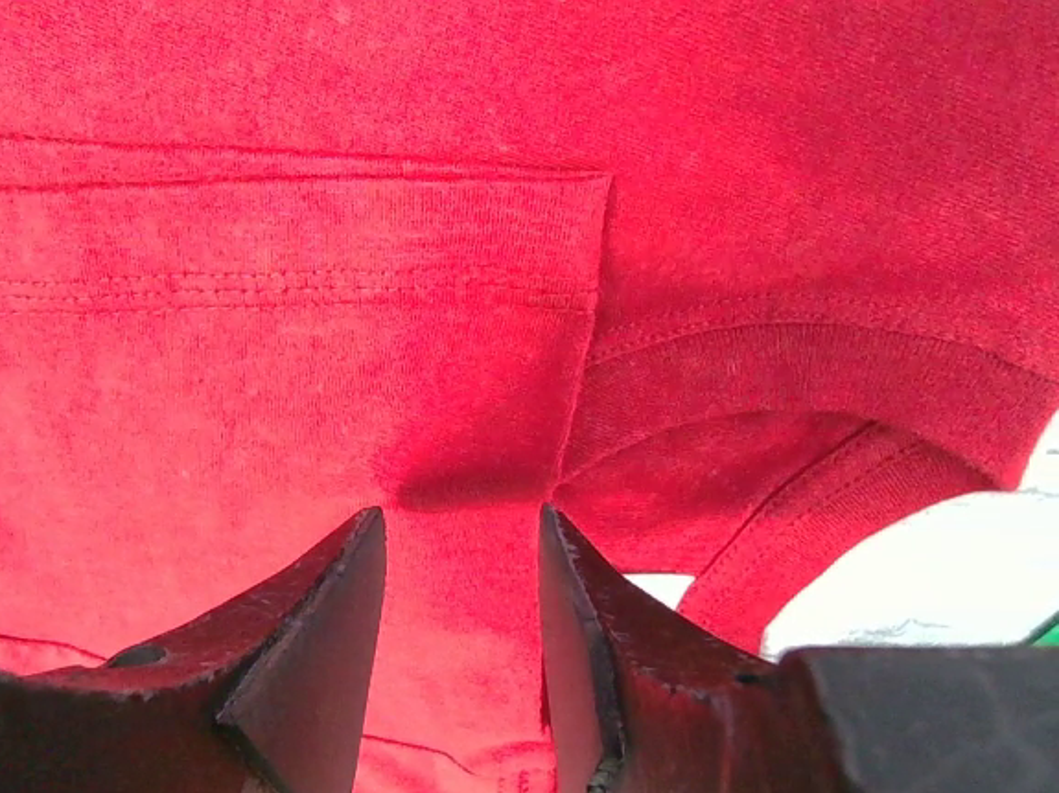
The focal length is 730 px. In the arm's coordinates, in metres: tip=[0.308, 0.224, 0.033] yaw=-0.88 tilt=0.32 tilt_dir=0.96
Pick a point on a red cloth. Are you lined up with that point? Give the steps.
Red cloth: at (697, 275)
Where the gripper would land: (469, 473)
Error right in the image ≈ 0.045 m
Error up in the image ≈ 0.047 m
Image right, in the arm's axes = (cos(yaw), sin(yaw)) = (cos(-0.88), sin(-0.88)) = (0.637, -0.771)
Image up, in the arm's axes = (-sin(yaw), cos(yaw)) = (0.771, 0.637)
Move = error right * image right + error up * image up = 0.045 * (0.637, -0.771) + 0.047 * (0.771, 0.637) = (0.065, -0.005) m
New position = tip + move = (0.308, 0.224) + (0.065, -0.005) = (0.373, 0.219) m
Distance to move = sqrt(0.065^2 + (-0.005)^2) = 0.065 m
Lined up (within 0.02 m)? 0.065 >= 0.02, so no
